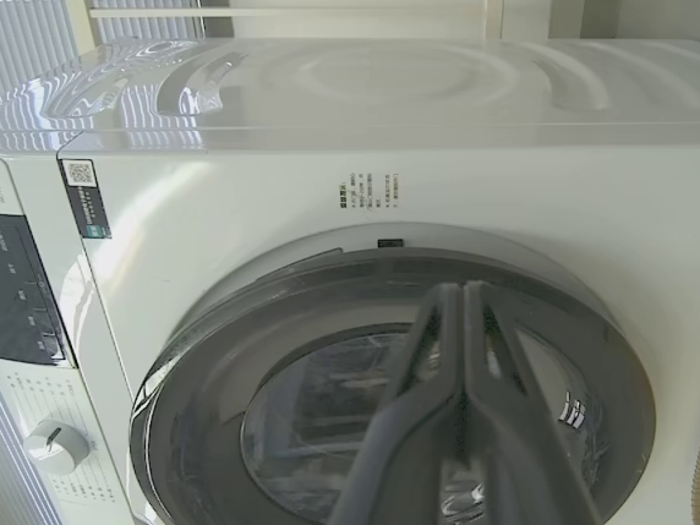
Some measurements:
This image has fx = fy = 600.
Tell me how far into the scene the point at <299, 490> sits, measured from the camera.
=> 61.5 centimeters
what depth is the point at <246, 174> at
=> 42.9 centimeters
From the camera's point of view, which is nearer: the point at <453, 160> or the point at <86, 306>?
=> the point at <453, 160>
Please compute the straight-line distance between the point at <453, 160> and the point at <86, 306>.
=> 30.5 centimeters
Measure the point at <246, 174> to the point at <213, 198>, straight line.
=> 3.1 centimeters
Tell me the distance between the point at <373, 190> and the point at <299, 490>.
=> 33.4 centimeters
